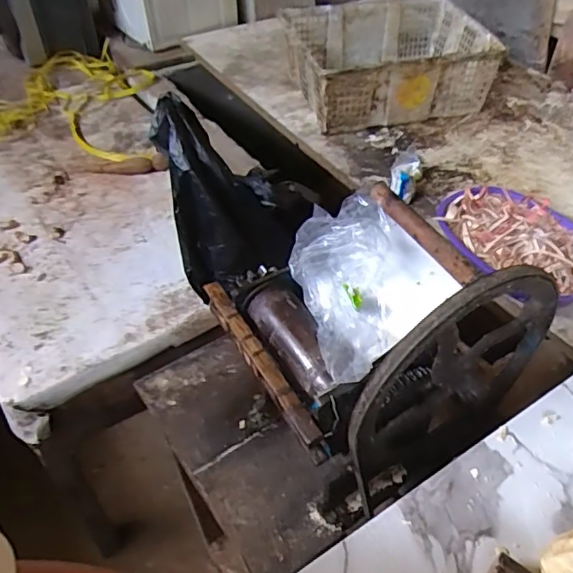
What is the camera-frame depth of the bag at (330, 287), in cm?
56.8
